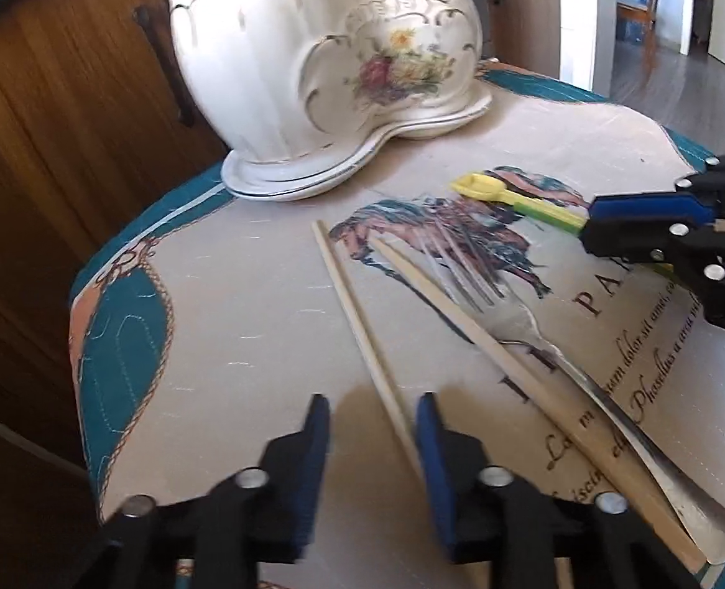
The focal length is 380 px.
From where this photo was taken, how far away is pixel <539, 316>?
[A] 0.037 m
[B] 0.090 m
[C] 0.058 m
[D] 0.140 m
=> D
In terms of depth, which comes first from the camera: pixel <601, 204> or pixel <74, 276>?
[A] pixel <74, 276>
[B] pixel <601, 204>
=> B
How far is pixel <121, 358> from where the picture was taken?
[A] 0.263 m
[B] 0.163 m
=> B
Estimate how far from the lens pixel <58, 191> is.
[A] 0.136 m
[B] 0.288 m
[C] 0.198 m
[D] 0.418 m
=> B
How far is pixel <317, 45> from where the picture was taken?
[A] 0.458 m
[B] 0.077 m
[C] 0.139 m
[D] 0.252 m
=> C
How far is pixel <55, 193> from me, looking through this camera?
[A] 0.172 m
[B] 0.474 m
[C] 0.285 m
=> C
